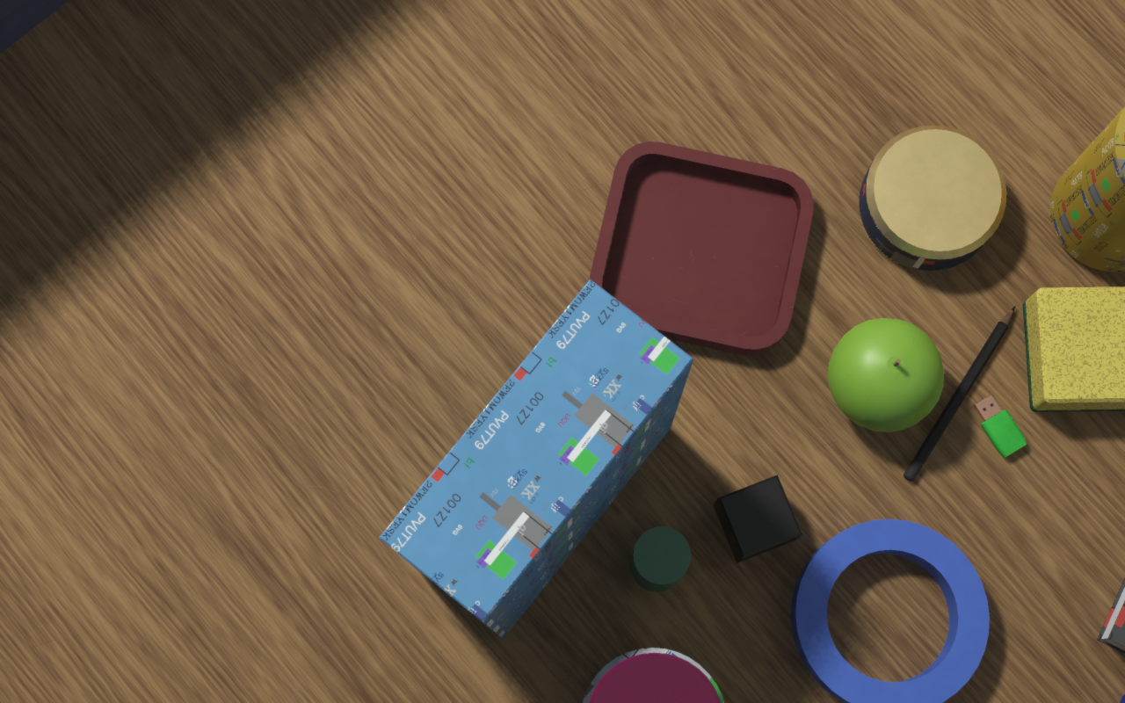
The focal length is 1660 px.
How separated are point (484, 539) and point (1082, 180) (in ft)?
1.395

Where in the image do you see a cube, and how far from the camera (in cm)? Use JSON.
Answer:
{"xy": [757, 518], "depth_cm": 96.2}

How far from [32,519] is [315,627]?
7.27 inches

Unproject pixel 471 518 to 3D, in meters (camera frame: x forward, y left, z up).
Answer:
(0.792, 0.043, -0.080)

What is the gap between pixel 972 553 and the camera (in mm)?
994

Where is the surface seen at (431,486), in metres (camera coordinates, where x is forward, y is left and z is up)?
(0.796, 0.063, -0.065)

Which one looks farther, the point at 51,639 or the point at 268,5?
the point at 268,5

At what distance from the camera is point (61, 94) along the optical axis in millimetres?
1060

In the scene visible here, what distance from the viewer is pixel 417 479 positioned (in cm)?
100.7

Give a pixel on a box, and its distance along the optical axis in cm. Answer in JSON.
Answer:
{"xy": [543, 460], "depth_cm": 79.8}

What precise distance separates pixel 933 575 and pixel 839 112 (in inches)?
11.62

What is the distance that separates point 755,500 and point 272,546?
0.290 m

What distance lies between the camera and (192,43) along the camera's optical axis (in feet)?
3.498

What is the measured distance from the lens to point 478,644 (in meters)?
0.986

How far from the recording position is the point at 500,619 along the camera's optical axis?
0.860 meters

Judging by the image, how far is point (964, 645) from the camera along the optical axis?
3.148 feet

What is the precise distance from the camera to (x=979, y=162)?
3.308 feet

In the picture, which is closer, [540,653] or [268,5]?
[540,653]

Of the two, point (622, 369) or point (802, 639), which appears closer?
point (622, 369)
